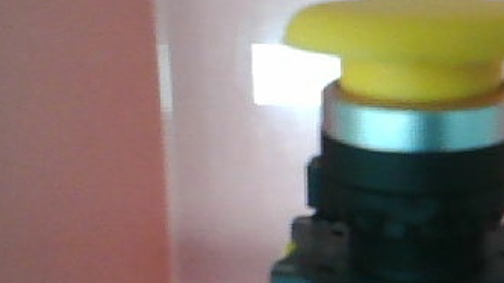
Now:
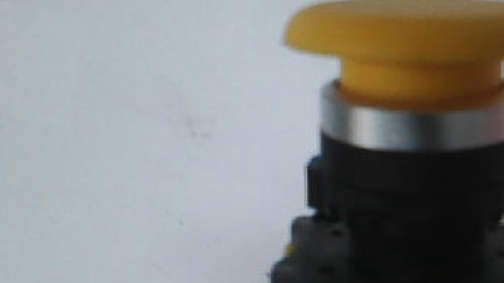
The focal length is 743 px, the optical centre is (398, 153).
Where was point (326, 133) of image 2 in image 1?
moved
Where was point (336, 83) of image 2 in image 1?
moved
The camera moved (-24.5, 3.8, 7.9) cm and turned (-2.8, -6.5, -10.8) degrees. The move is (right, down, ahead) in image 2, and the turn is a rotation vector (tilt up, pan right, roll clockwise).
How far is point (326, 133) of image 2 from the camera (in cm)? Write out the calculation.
Match in image 1: it moved, so can't triangulate
Depth ≈ 10.4 cm
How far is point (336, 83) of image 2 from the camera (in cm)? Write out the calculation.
Match in image 1: it moved, so can't triangulate
Depth ≈ 10.6 cm
